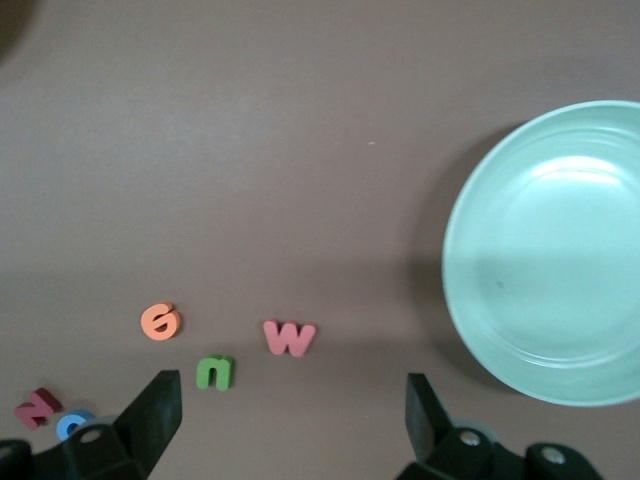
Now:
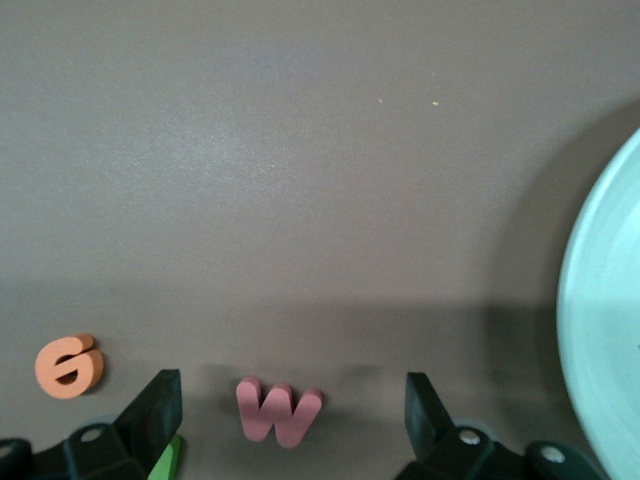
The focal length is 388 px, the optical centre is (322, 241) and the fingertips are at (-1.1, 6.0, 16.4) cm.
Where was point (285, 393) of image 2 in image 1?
[293, 326]
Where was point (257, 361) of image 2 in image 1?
[274, 308]
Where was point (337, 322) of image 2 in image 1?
[321, 280]
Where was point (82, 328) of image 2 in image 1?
[165, 298]
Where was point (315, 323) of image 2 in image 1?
[308, 283]
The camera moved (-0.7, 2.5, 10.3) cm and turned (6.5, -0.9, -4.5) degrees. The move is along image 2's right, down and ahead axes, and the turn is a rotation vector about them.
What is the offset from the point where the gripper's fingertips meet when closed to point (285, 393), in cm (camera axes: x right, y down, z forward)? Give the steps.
Match in image 1: (293, 326)
Lens distortion: small
Without the rotation = (293, 326) rotated by (-6.5, 0.9, 4.5) degrees = (290, 371)
Disparity in y = 371 - 393 = -22 px
Pixels from centre = 371 - 241 = 130 px
Depth = (focal length * move down - pixels from centre * move ahead) / disparity = (388 * 2.5 - 130 * 10.3) / (-22) = (970 - 1339) / (-22) = -369 / (-22) = 16.8 cm
Right of the camera = (x - centre x) * depth / focal length = (285 - 322) * 16.8 / 388 = -1.6 cm
Down from the camera = (y - centre y) * depth / focal length = (393 - 241) * 16.8 / 388 = 6.6 cm
Offset = (right, down, depth) - fingertips = (-1.6, 6.6, 16.8) - (-1.1, 6.0, 16.4) = (-0.5, 0.6, 0.4) cm
Between the fingers? yes
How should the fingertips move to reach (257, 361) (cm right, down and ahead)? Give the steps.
Match in image 1: (274, 308)
Lens distortion: small
Without the rotation = (274, 308) rotated by (-6.5, 0.9, 4.5) degrees = (272, 350)
Disparity in x = 272 - 257 = 15 px
Pixels from centre = 272 - 322 = -50 px
Depth = (focal length * move right - pixels from centre * move ahead) / disparity = (388 * (-0.7) - (-50) * 10.3) / 15 = (-271.6 - (-515)) / 15 = 243.4 / 15 = 16.2 cm
Right of the camera = (x - centre x) * depth / focal length = (257 - 322) * 16.2 / 388 = -2.7 cm
Down from the camera = (y - centre y) * depth / focal length = (361 - 241) * 16.2 / 388 = 5.0 cm
Offset = (right, down, depth) - fingertips = (-2.7, 5.0, 16.2) - (-1.1, 6.0, 16.4) = (-1.6, -1.0, -0.2) cm
Between the fingers? yes
